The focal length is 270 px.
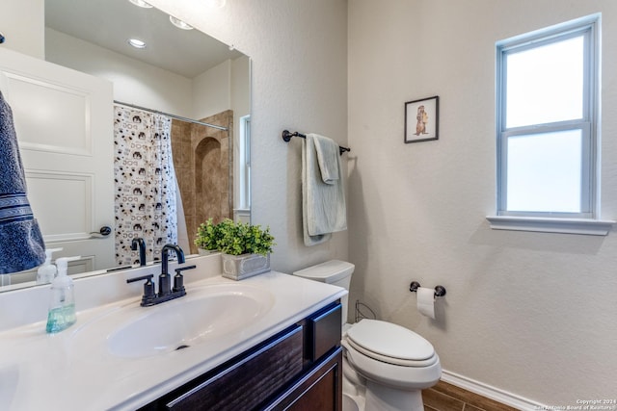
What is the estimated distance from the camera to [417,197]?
174cm

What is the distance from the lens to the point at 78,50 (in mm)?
839

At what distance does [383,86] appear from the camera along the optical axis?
1.85m

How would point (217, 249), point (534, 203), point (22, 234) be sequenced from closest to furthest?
point (22, 234) → point (217, 249) → point (534, 203)

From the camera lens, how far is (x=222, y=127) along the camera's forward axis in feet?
4.04

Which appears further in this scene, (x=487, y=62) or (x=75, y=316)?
(x=487, y=62)

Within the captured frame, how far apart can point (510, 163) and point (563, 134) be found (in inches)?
10.0

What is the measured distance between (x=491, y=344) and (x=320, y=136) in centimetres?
155

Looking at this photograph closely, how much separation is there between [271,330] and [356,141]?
1583 mm

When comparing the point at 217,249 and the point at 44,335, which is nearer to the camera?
the point at 44,335

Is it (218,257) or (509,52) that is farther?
(509,52)

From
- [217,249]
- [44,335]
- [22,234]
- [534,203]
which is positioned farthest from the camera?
[534,203]

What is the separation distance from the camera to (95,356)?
573 millimetres

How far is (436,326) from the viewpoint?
170 centimetres

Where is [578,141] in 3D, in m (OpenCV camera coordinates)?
(1.37, -0.33, 1.36)

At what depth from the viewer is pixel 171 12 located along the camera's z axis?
1.06m

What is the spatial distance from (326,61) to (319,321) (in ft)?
5.42

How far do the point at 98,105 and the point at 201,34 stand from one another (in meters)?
0.55

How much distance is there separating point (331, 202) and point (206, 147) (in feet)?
2.65

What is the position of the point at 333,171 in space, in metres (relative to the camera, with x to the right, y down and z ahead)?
(0.15, -0.21, 1.63)

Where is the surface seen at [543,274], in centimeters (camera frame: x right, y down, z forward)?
(121, 36, 139)

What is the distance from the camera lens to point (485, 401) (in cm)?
151

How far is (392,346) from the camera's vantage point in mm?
1243
